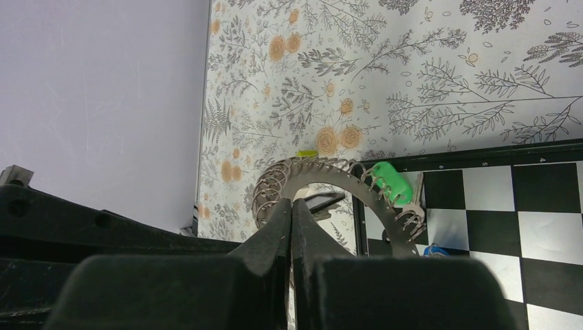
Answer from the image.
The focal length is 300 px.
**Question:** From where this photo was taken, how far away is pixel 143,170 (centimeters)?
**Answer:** It's roughly 72.1 cm from the lens.

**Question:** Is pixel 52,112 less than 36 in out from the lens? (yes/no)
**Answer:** Yes.

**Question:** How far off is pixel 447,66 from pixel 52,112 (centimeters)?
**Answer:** Approximately 69.1 cm.

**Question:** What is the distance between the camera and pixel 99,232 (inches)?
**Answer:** Close to 5.6 in.

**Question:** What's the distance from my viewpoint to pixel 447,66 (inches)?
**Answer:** 11.1 in.

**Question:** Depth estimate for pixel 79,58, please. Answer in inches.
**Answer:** Estimated at 23.0 in.

